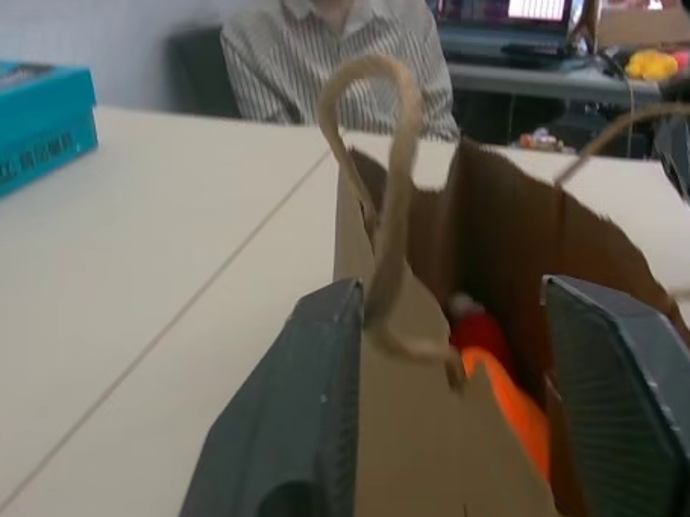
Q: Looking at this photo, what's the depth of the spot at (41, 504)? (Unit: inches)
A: 11.4 inches
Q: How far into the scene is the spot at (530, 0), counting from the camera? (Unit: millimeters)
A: 1207 millimeters
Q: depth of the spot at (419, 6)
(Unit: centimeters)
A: 108.1 centimeters
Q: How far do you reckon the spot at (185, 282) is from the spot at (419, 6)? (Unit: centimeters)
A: 82.6 centimeters
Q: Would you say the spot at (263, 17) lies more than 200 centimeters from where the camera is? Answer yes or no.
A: no
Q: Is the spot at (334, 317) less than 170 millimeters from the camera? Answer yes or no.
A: yes
